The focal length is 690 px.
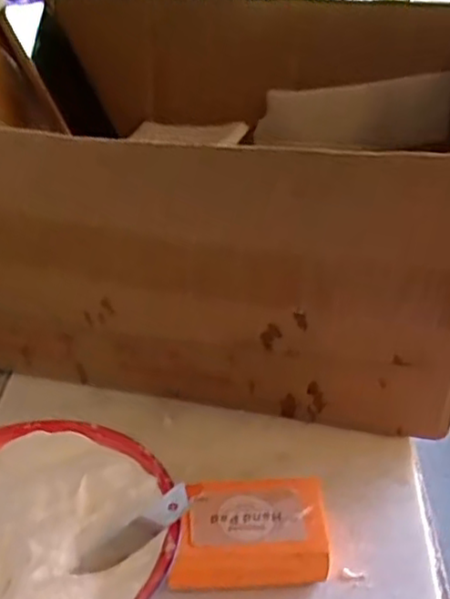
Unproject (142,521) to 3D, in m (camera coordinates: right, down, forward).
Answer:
(-0.046, 0.123, 0.371)

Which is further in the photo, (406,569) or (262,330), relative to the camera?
(262,330)

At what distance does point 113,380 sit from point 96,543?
0.617 feet

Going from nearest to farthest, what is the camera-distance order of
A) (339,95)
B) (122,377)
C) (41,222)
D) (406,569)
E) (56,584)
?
(56,584) < (406,569) < (41,222) < (122,377) < (339,95)

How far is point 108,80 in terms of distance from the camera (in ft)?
2.342

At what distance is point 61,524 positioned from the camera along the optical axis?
0.372 m

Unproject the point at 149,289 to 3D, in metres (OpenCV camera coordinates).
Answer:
(-0.049, -0.005, 0.452)

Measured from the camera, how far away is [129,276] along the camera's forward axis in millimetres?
450

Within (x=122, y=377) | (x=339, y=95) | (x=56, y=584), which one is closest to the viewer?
(x=56, y=584)

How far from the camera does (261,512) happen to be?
0.396m

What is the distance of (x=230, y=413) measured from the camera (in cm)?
50.9

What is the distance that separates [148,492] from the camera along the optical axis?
0.389m

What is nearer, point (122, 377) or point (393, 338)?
point (393, 338)

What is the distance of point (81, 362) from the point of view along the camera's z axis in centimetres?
53.0

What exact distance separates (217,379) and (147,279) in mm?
100

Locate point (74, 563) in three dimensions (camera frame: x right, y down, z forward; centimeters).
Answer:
(-8.1, 14.2, 35.6)

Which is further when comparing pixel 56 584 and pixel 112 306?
pixel 112 306

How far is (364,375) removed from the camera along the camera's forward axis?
46.1 cm

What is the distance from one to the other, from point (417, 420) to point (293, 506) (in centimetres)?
12.1

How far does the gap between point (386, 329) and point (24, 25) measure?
0.484 m

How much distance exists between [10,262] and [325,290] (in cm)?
21.2

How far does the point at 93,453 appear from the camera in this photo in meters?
0.417

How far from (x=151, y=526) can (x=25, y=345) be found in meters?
0.218
